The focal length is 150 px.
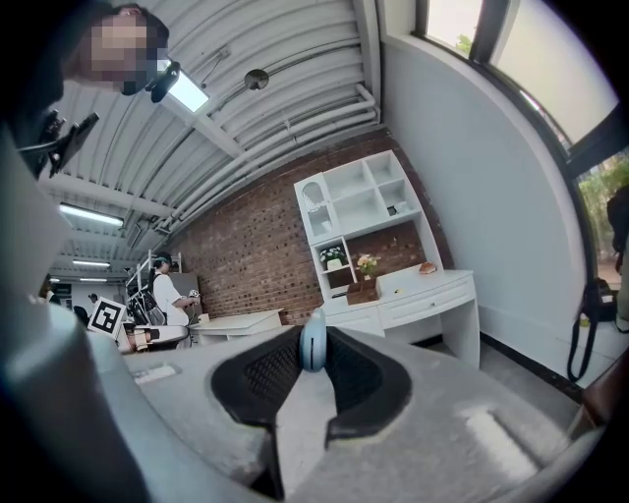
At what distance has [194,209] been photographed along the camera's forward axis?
198.8cm

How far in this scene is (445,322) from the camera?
1.018 meters

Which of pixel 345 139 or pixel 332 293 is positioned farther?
pixel 345 139

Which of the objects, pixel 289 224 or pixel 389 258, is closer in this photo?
pixel 389 258

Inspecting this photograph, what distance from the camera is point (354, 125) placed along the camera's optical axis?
1460 millimetres

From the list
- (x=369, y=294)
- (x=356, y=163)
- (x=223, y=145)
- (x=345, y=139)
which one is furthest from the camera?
(x=345, y=139)

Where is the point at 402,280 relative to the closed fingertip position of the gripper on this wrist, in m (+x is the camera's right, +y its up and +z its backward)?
(0.745, -0.197, -1.029)

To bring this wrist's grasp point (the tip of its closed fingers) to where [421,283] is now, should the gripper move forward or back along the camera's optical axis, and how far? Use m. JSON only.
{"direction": "forward", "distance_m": 0.755}

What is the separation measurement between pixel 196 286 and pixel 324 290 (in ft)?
7.096

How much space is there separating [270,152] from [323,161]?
67.2 cm

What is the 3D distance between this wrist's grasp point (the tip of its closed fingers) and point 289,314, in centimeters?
166.6

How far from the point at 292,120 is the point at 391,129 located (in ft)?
4.236

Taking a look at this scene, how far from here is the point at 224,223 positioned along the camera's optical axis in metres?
2.040

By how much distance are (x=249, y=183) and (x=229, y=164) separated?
0.466m

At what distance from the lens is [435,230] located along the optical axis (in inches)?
50.44

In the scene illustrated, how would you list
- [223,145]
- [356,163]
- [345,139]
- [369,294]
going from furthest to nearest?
[345,139] → [223,145] → [356,163] → [369,294]

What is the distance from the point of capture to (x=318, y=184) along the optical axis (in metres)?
1.321

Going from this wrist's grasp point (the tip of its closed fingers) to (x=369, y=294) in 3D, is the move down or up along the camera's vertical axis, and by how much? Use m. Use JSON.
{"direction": "down", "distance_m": 0.199}

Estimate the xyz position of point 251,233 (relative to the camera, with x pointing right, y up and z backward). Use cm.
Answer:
(-85.5, 23.7, -186.8)

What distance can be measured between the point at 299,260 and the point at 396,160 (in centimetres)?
141.8

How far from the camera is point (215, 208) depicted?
7.063 ft

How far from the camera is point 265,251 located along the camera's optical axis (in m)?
1.775

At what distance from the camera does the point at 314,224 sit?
4.255ft

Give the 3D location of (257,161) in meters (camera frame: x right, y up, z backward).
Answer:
(-0.739, 1.135, -1.635)

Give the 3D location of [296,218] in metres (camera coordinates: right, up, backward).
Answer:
(-0.225, 0.384, -1.711)

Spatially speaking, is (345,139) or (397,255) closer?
(397,255)

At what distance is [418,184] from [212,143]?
102.35 inches
